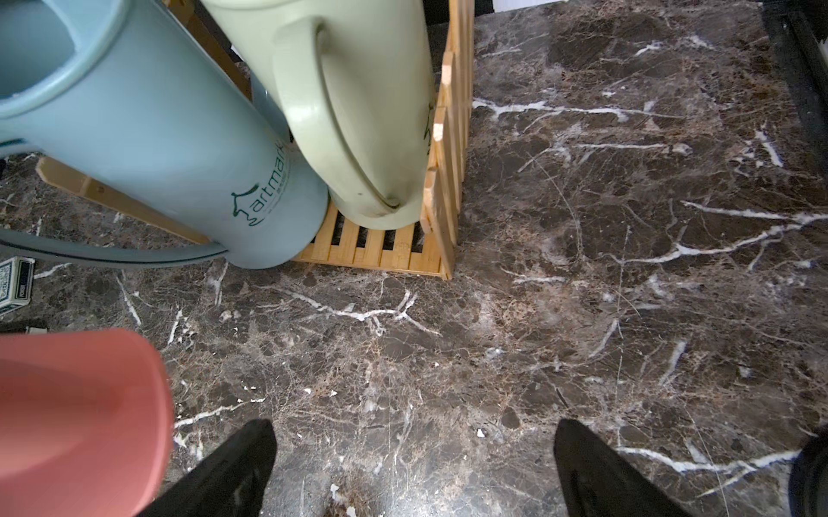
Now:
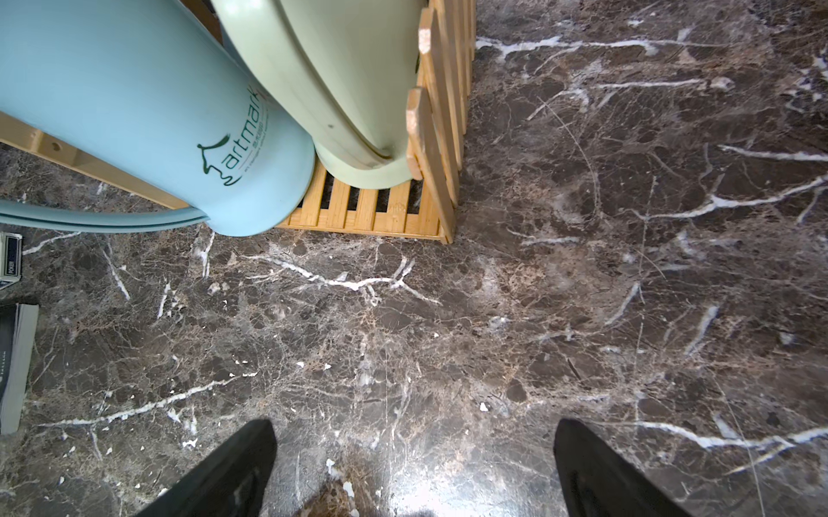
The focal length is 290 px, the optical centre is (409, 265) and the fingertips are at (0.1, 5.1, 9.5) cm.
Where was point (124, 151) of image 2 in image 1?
[168, 199]
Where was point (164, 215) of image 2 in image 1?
[187, 250]
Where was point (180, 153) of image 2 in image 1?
[213, 199]
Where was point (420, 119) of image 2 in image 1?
[434, 193]
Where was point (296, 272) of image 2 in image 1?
[306, 302]
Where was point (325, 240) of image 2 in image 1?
[334, 273]
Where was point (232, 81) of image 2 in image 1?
[262, 138]
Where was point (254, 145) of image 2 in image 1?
[278, 191]
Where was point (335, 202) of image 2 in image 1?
[345, 239]
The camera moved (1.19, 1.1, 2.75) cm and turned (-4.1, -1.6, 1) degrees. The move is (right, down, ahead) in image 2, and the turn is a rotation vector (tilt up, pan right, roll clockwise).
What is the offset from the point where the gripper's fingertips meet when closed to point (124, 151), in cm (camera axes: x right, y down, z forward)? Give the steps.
Same point in image 1: (168, 199)
Lens distortion: small
Without the rotation = (168, 199) rotated by (4.1, 1.6, -1) degrees = (176, 183)
Disparity in x = 176 − 124 = 52 px
Pixels from centre = 176 − 409 = -233 px
Depth = (focal length × move right − pixels from centre × move ahead) ÷ disparity = (290 × 1.19 − (-233) × 2.75) ÷ 52 = (345.1 − (-640.75)) ÷ 52 = 985.85 ÷ 52 = 19.0 cm
Right of the camera ≈ -18.7 cm
Down from the camera ≈ -7.0 cm
From the fingertips = (right, down, depth) − fingertips = (-18.7, -7.0, 19.0) − (0.1, 5.1, 9.5) = (-18.8, -12.1, 9.5) cm
Between the fingers? no
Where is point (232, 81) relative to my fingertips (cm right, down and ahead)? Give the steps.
Same point in image 1: (262, 138)
Lens distortion: small
Without the rotation = (262, 138) rotated by (4.1, 1.6, -1) degrees = (265, 117)
Disparity in y = 117 − 81 = 36 px
Pixels from centre = 117 − 265 = -148 px
Depth = (focal length × move down − pixels from centre × move ahead) ÷ disparity = (290 × 1.1 − (-148) × 2.75) ÷ 36 = (319 − (-407)) ÷ 36 = 726 ÷ 36 = 20.2 cm
Right of the camera ≈ -12.4 cm
Down from the camera ≈ -12.0 cm
From the fingertips = (right, down, depth) − fingertips = (-12.4, -12.0, 20.2) − (0.1, 5.1, 9.5) = (-12.5, -17.1, 10.7) cm
Between the fingers? no
